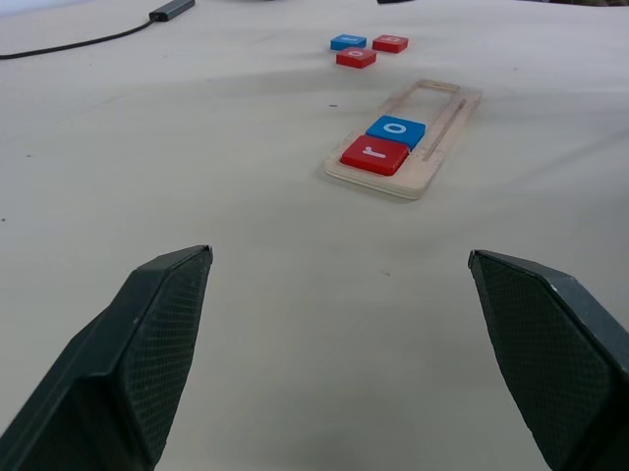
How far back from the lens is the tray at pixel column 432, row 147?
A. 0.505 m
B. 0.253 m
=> B.
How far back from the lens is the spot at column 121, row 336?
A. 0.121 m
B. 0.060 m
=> B.
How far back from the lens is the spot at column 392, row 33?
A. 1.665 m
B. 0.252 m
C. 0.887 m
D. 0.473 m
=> D.
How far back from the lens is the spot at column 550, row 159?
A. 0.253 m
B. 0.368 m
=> A.
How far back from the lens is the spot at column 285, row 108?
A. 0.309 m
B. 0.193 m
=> A.
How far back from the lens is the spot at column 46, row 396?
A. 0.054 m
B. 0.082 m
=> A.
